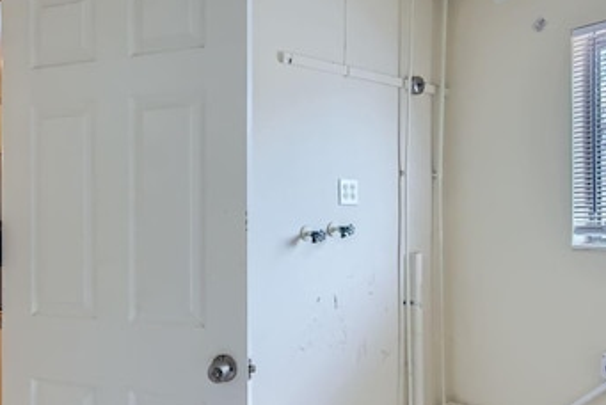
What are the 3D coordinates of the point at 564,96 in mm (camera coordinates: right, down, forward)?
(1124, -462, 2603)

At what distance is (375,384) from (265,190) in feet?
3.74

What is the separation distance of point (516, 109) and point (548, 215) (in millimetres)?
525

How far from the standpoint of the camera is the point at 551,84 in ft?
8.66

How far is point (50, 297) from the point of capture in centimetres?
140

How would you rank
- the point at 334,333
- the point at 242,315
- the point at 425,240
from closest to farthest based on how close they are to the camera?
the point at 242,315
the point at 334,333
the point at 425,240

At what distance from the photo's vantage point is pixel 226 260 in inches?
52.3

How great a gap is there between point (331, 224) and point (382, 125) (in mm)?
592

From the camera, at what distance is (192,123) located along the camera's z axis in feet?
4.47

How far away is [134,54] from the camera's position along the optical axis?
1383 mm

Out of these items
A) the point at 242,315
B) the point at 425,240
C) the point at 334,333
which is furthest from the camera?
the point at 425,240

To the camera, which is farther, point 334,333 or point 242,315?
point 334,333

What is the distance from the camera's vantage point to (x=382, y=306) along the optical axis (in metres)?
2.65

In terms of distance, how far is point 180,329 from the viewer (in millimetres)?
1343

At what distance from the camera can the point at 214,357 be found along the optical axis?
1314mm

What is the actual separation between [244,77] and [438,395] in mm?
2213

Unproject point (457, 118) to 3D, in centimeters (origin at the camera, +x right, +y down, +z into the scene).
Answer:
(77, -43, 292)

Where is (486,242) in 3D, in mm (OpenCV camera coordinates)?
(888, 208, 2836)

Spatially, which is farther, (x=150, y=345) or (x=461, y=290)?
(x=461, y=290)

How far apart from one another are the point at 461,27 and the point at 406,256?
1222 mm

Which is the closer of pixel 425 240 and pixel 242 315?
pixel 242 315

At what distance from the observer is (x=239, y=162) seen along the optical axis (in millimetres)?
1338

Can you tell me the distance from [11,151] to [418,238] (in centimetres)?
204
